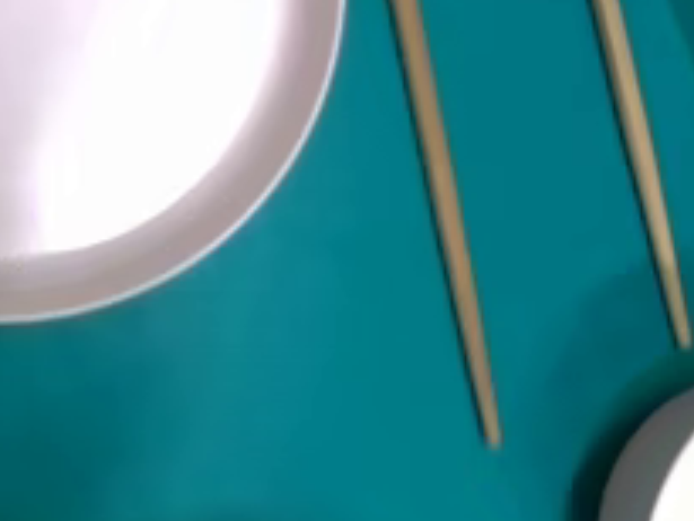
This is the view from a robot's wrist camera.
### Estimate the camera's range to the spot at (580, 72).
The camera is 0.354 meters from the spot at (580, 72).

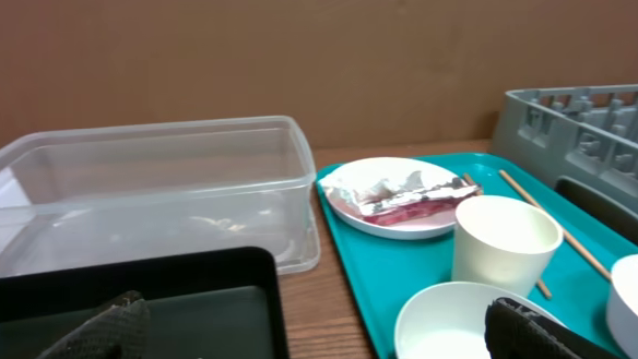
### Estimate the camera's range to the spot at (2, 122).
The camera is 0.548 meters from the spot at (2, 122).

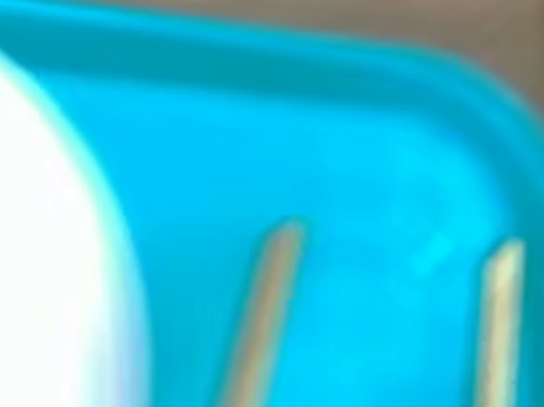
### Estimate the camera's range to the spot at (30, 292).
The camera is 0.198 meters from the spot at (30, 292).

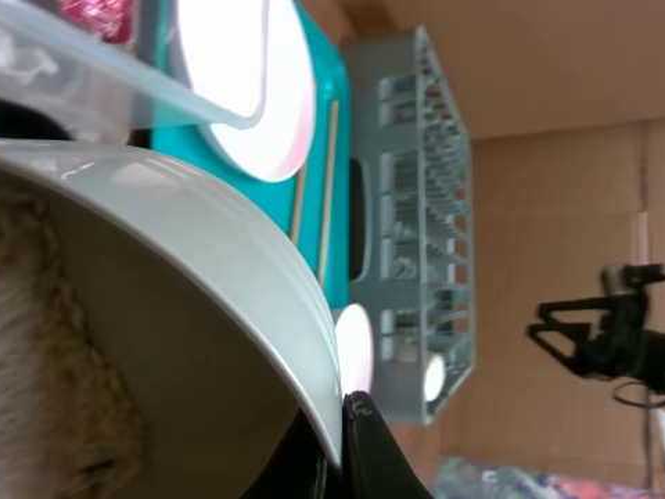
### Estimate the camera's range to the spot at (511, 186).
The camera is 1.091 meters from the spot at (511, 186).

